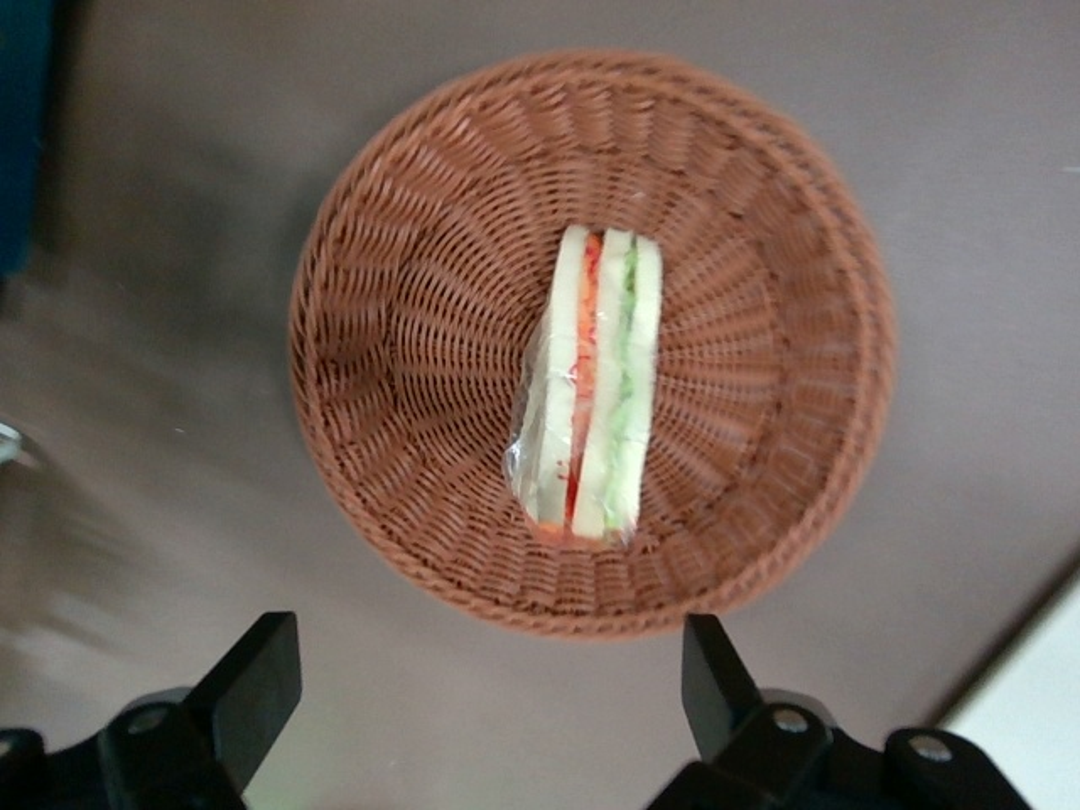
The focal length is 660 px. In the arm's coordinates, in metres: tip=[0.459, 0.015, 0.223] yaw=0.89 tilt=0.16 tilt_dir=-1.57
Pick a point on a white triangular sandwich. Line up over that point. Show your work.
White triangular sandwich: pixel (586, 383)
Going straight down, the gripper lands at: (546, 470)
Error right in the image ≈ 0.015 m
Error up in the image ≈ 0.031 m
Image right, in the arm's axes = (cos(yaw), sin(yaw)) = (cos(0.89), sin(0.89)) = (0.629, 0.777)
Image up, in the arm's axes = (-sin(yaw), cos(yaw)) = (-0.777, 0.629)
Move = error right × image right + error up × image up = 0.015 × (0.629, 0.777) + 0.031 × (-0.777, 0.629) = (-0.015, 0.031) m
New position = tip + move = (0.459, 0.015) + (-0.015, 0.031) = (0.444, 0.046) m
Distance to move = √((-0.015)² + 0.031²) = 0.034 m
Lined up before the move (within 0.02 m)? 0.034 ≥ 0.02, so no
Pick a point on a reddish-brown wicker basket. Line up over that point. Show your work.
Reddish-brown wicker basket: pixel (407, 201)
Going straight down, the gripper lands at: (546, 470)
Error right in the image ≈ -0.079 m
Error up in the image ≈ 0.110 m
Image right, in the arm's axes = (cos(yaw), sin(yaw)) = (cos(0.89), sin(0.89)) = (0.629, 0.777)
Image up, in the arm's axes = (-sin(yaw), cos(yaw)) = (-0.777, 0.629)
Move = error right × image right + error up × image up = -0.079 × (0.629, 0.777) + 0.110 × (-0.777, 0.629) = (-0.135, 0.008) m
New position = tip + move = (0.459, 0.015) + (-0.135, 0.008) = (0.324, 0.023) m
Distance to move = √((-0.135)² + 0.008²) = 0.135 m
Lined up before the move (within 0.02 m)? 0.135 ≥ 0.02, so no
